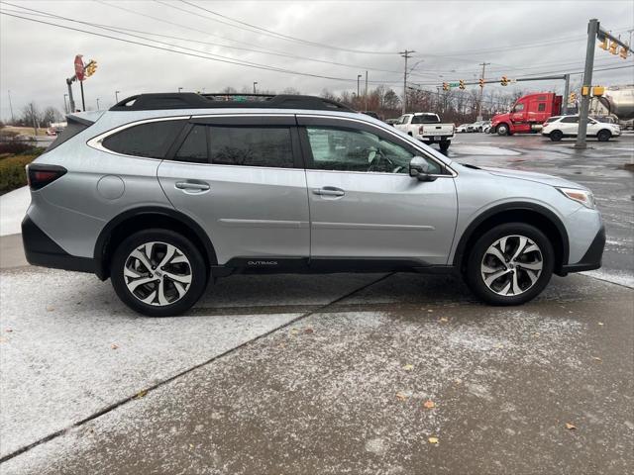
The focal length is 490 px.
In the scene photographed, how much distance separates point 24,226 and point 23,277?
1.73 metres

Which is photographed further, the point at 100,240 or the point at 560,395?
the point at 100,240

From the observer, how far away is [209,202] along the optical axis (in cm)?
394

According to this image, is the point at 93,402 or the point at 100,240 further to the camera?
the point at 100,240

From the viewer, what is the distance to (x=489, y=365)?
3307mm

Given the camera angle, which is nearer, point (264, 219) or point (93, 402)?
point (93, 402)

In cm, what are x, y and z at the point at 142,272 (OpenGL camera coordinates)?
(-145, -29, -406)

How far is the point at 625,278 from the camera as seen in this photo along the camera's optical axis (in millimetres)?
5125

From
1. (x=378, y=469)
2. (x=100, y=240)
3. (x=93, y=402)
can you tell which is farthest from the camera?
(x=100, y=240)

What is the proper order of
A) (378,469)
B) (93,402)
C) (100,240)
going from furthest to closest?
(100,240)
(93,402)
(378,469)

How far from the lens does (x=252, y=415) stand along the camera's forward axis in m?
2.79

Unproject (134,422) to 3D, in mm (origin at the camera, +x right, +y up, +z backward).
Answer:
(-1026, -1037, -2742)

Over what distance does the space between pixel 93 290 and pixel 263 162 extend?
230 centimetres

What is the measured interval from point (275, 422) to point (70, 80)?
2849cm

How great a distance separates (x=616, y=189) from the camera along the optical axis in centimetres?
1176

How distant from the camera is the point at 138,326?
13.2ft

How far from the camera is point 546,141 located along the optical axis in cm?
3269

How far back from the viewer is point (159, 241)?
398cm

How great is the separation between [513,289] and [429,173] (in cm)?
129

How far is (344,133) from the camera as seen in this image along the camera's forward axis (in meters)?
4.12

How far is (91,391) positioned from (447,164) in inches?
125

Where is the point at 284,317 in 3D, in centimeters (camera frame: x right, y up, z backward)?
(-28, -68, -418)

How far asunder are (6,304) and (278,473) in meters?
3.58
